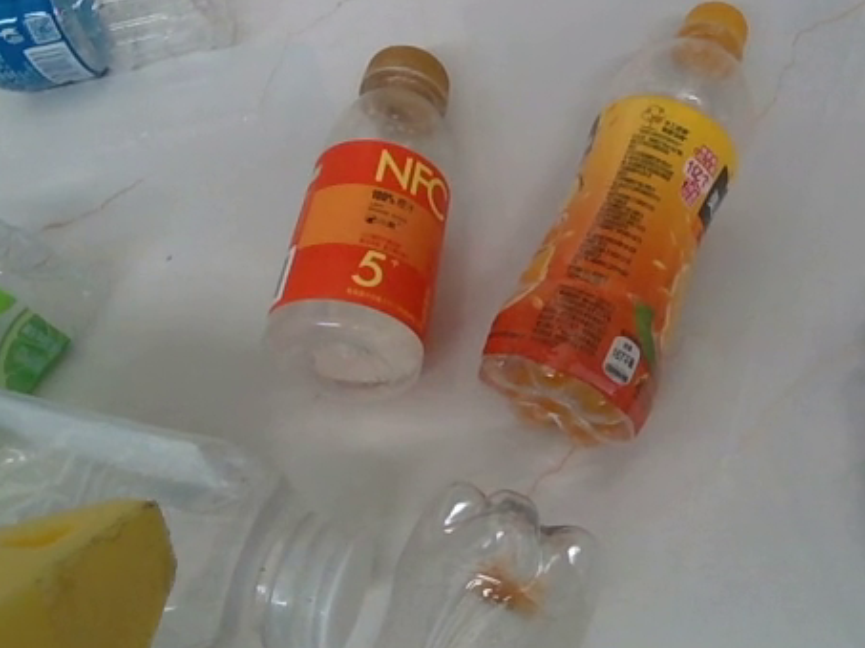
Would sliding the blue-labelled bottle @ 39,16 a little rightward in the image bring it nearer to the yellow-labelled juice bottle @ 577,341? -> yes
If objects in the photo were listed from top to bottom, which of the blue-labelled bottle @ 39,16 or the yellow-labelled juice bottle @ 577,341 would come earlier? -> the blue-labelled bottle
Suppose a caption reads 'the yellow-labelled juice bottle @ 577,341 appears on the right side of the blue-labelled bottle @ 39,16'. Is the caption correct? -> yes
